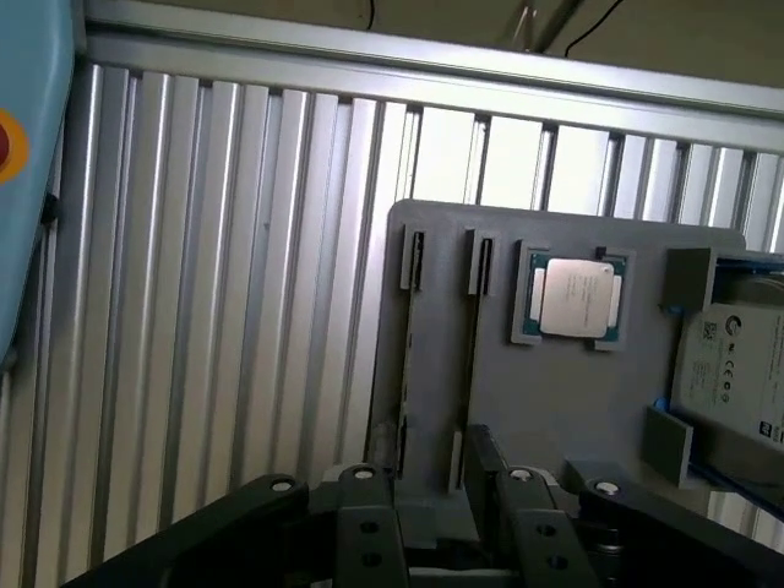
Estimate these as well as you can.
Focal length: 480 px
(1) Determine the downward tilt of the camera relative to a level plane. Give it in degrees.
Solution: 88°.
